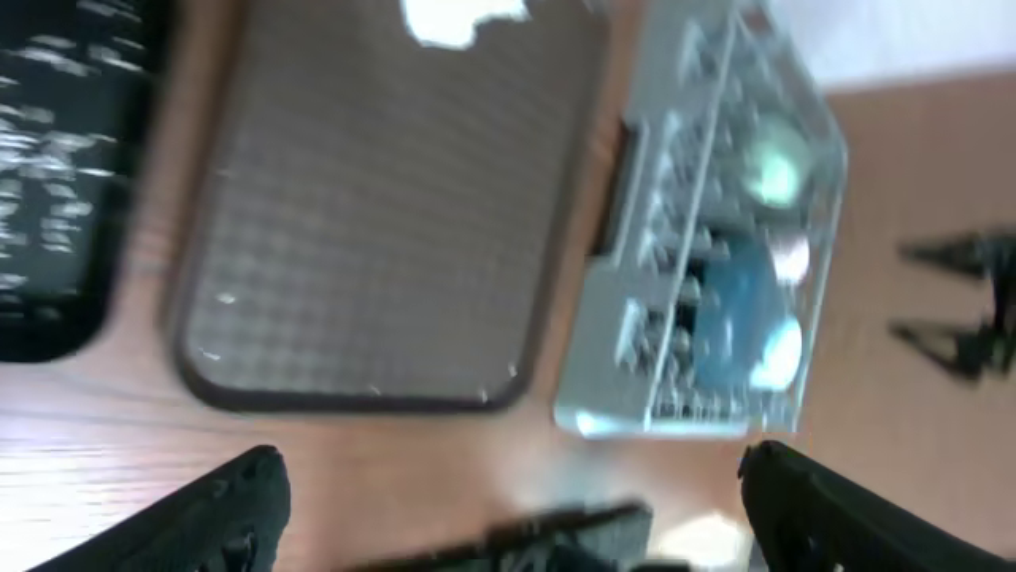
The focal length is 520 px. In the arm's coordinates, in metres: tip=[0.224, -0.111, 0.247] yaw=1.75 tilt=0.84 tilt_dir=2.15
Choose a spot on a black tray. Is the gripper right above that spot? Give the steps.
Black tray: pixel (83, 48)
Going straight down, the gripper lands at: (163, 293)
Offset right in the image ≈ -0.021 m
Offset up in the image ≈ 0.118 m
Image right, in the arm's axes = (cos(yaw), sin(yaw)) = (cos(1.75), sin(1.75)) = (-0.178, 0.984)
Image up, in the arm's axes = (-sin(yaw), cos(yaw)) = (-0.984, -0.178)
Move = offset right · image right + offset up · image up = -0.021 · (-0.178, 0.984) + 0.118 · (-0.984, -0.178) = (-0.112, -0.042) m
Goal = tip + move = (0.224, -0.111) + (-0.112, -0.042) = (0.112, -0.153) m
Length of the move = √((-0.112)² + (-0.042)²) = 0.120 m
Lined up (within 0.02 m)? 0.120 ≥ 0.02, so no
